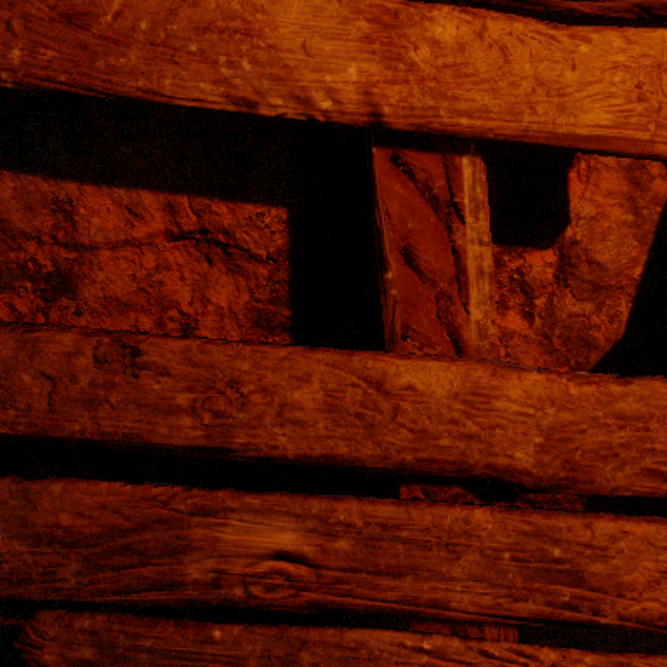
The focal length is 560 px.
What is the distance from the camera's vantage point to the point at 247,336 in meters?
1.59

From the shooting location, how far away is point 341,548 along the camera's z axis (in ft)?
4.04

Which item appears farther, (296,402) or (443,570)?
(443,570)

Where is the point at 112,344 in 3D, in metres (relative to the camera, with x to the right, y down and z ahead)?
(-0.43, 0.01, 1.13)

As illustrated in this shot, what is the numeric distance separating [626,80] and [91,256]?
1347 mm

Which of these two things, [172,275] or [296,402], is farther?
[172,275]

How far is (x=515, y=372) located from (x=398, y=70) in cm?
65

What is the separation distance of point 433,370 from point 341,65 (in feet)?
2.07

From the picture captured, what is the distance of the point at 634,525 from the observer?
4.01ft

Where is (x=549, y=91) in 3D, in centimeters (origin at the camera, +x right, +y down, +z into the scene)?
(43, -48, 102)

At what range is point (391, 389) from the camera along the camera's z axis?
1.14m

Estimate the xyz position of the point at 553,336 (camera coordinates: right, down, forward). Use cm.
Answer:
(68, 0, 169)

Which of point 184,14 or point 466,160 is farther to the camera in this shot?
point 466,160

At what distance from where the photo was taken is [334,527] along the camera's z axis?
1.22 meters

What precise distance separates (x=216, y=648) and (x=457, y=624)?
0.53 metres

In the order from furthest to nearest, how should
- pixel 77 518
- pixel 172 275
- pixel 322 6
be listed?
pixel 172 275, pixel 77 518, pixel 322 6

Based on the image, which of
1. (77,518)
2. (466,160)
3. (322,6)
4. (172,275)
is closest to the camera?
(322,6)

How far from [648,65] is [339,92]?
0.62 metres

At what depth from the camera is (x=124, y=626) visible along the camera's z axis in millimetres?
1290

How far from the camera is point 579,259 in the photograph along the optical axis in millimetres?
1602

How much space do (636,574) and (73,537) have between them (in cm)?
117

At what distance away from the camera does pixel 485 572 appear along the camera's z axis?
124 centimetres

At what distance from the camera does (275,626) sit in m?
1.29
